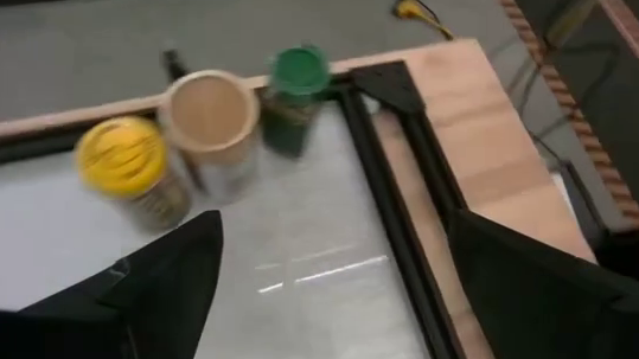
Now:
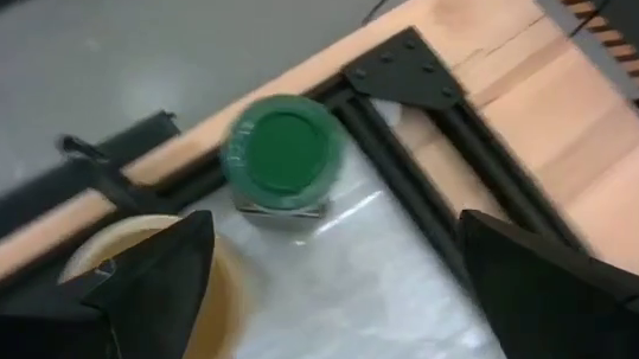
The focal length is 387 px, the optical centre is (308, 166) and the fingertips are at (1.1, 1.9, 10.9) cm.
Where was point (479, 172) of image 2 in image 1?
[420, 164]
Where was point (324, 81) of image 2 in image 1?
[336, 74]
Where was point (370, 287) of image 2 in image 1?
[326, 223]
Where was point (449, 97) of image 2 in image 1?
[414, 107]
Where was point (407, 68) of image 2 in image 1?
[392, 82]
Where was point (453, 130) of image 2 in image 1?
[411, 133]
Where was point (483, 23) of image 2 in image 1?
[456, 77]
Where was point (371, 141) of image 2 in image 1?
[355, 121]
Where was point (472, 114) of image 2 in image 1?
[427, 124]
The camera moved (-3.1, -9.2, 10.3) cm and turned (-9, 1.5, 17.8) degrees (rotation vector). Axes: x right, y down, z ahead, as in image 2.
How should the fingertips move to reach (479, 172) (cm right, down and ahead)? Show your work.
Match in image 1: (420, 164)
Lens distortion: small
Corrected for the turn = (420, 164) rotated by (9, -1.5, -17.8) degrees = (396, 71)
Shift in y = 71 - 172 = -101 px
Pixels from centre = 71 - 166 = -95 px
Depth = (focal length × move down - pixels from centre × move ahead) / shift = (387 × (-9.2) - (-95) × 10.3) / (-101) = (-3560.4 - (-978.5)) / (-101) = -2581.9 / (-101) = 25.6 cm
Right of the camera = (x - centre x) × depth / focal length = (479 - 308) × 25.6 / 387 = 11.3 cm
Down from the camera = (y - centre y) × depth / focal length = (172 - 166) × 25.6 / 387 = 0.4 cm
Offset = (right, down, depth) - fingertips = (11.3, 0.4, 25.6) - (1.1, 1.9, 10.9) = (10.2, -1.5, 14.7) cm
Between the fingers? no
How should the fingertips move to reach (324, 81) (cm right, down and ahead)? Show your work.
Match in image 1: (336, 74)
Lens distortion: small
Corrected for the turn = (336, 74) rotated by (9, -1.5, -17.8) degrees = (286, 5)
Shift in y = 5 - 81 = -76 px
Pixels from centre = 5 - 166 = -161 px
Depth = (focal length × move down - pixels from centre × move ahead) / shift = (387 × (-9.2) - (-161) × 10.3) / (-76) = (-3560.4 - (-1658.3)) / (-76) = -1902.1 / (-76) = 25.0 cm
Right of the camera = (x - centre x) × depth / focal length = (324 - 308) × 25.0 / 387 = 1.0 cm
Down from the camera = (y - centre y) × depth / focal length = (81 - 166) × 25.0 / 387 = -5.5 cm
Offset = (right, down, depth) - fingertips = (1.0, -5.5, 25.0) - (1.1, 1.9, 10.9) = (-0.1, -7.4, 14.1) cm
Between the fingers? no
